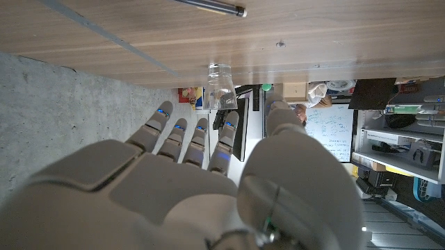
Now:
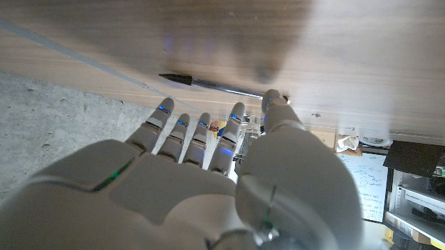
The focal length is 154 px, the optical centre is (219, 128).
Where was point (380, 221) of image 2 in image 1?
[348, 161]
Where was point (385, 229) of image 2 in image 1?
[352, 167]
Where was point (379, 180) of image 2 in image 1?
[347, 126]
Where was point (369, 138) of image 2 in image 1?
[335, 83]
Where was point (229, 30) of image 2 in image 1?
out of view
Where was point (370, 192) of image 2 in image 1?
[339, 138]
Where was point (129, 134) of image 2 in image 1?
[94, 108]
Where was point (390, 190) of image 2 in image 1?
[355, 133]
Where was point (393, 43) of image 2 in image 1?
out of view
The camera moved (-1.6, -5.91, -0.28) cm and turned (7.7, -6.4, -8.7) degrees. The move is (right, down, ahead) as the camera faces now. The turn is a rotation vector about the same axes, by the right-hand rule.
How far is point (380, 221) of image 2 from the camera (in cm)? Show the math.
Match in image 1: (348, 161)
Lens distortion: small, but non-square pixels can throw off triangulation
Estimated depth ≈ 189.6 cm
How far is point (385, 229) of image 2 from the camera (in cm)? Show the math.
Match in image 1: (352, 167)
Lens distortion: small, but non-square pixels can throw off triangulation
Estimated depth ≈ 202.7 cm
